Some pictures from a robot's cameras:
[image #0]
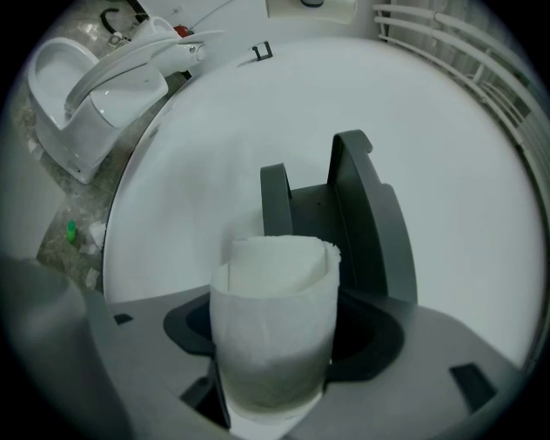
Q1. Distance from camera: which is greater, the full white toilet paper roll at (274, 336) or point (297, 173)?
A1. point (297, 173)

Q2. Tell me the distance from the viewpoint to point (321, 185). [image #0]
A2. 170 millimeters

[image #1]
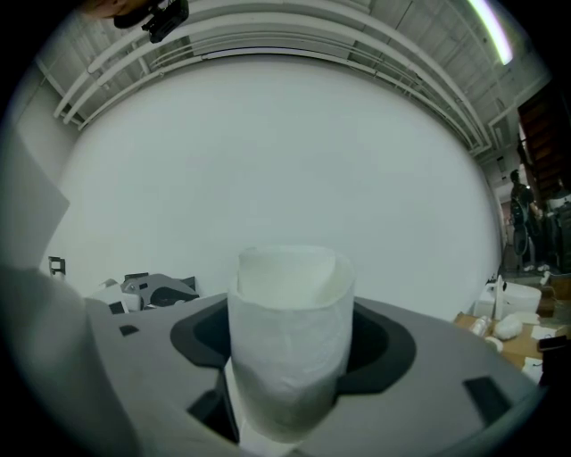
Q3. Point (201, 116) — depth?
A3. 390 millimeters

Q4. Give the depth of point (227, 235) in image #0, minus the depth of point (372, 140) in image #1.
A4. -204 millimeters

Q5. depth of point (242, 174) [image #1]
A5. 355 millimeters

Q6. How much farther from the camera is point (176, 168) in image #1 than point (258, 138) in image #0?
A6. 106 millimeters

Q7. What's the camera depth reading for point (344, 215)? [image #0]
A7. 146 millimeters

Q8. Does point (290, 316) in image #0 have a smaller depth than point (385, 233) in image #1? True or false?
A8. true

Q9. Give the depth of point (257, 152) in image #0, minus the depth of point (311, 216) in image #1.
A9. -129 millimeters

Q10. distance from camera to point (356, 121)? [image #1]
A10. 409 millimeters

